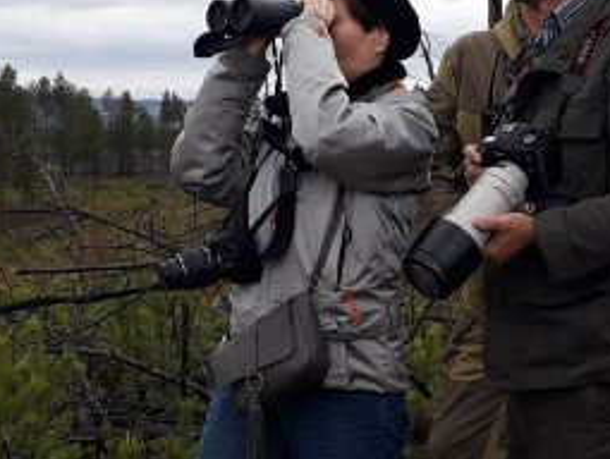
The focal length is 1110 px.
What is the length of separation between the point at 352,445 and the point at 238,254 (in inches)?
19.8

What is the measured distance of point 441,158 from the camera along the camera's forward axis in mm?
3550

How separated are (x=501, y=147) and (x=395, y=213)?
1.42 ft

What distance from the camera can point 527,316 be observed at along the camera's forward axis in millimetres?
2243

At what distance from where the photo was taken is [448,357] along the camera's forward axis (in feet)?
11.1

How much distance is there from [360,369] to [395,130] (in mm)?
537

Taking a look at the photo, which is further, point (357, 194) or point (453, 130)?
point (453, 130)

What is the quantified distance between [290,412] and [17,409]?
5.63ft

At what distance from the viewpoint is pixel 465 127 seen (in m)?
3.43

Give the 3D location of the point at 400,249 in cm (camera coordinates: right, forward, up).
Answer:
(23, 259, -5)

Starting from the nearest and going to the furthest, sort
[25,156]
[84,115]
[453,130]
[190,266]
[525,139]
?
[525,139] → [190,266] → [453,130] → [25,156] → [84,115]

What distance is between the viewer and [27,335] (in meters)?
5.34

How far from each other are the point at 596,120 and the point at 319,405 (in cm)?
89

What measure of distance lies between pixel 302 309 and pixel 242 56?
2.17ft

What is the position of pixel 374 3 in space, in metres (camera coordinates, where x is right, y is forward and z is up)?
(0.17, 2.64, 0.55)

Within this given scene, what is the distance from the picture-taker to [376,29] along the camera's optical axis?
8.78 ft

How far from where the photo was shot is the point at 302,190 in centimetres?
258

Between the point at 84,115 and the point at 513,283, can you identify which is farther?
the point at 84,115

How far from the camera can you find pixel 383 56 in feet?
8.89

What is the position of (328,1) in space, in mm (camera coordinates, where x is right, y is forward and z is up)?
(56, 2600, 541)

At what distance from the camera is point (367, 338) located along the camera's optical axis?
2.51 metres

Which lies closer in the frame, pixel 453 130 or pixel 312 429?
pixel 312 429

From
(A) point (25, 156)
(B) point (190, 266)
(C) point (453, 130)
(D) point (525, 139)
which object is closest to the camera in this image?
(D) point (525, 139)
